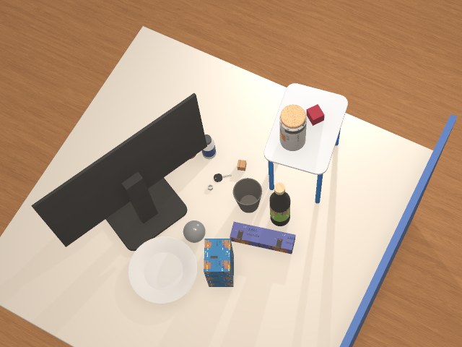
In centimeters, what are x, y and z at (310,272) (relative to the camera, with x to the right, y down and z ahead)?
(23.4, 29.1, 222.8)

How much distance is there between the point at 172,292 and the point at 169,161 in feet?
1.261

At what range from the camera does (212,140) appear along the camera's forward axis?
2335 mm

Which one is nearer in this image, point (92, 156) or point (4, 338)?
point (92, 156)

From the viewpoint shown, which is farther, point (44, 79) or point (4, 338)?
point (44, 79)

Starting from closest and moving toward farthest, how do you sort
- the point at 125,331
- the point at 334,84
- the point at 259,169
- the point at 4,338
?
the point at 125,331
the point at 259,169
the point at 4,338
the point at 334,84

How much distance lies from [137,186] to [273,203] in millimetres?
386

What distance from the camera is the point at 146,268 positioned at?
226.2 centimetres

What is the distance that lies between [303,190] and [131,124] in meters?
0.598

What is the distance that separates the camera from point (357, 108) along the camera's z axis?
3.130 meters

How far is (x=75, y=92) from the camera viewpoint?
3.250 metres

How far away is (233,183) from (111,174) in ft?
1.573

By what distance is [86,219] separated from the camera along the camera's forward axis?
2.110 metres

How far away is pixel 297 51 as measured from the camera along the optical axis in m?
3.258

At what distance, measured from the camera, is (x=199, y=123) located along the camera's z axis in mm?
2108

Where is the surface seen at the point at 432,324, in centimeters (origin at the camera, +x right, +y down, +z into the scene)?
(72.8, 54.8, 275.6)

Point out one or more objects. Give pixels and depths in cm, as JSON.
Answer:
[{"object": "cup", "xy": [247, 194], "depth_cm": 233.4}, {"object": "bottle", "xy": [279, 205], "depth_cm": 215.3}]

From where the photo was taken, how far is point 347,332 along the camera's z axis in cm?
192.8
